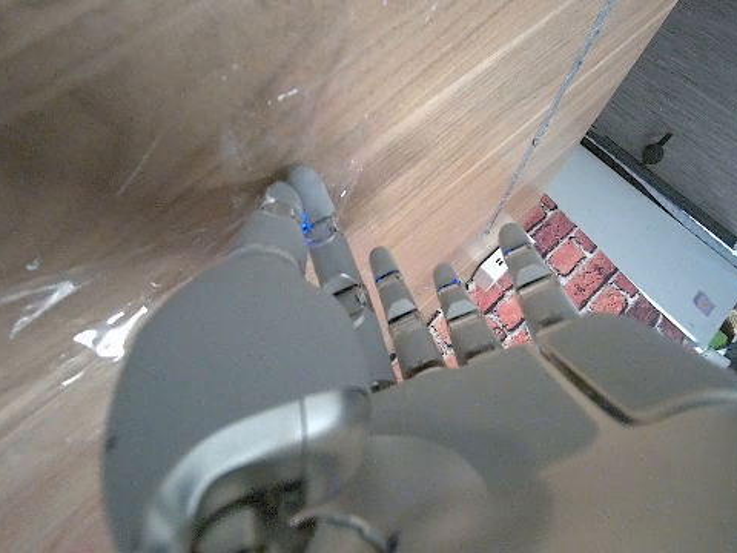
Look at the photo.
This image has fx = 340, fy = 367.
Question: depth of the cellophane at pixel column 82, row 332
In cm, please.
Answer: 11.9 cm

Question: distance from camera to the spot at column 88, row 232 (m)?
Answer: 0.096 m

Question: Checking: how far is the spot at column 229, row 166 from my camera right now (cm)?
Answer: 11.1 cm

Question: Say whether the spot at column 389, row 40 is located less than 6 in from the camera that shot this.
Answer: Yes

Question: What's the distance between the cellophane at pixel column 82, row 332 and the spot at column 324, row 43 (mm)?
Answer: 117 mm

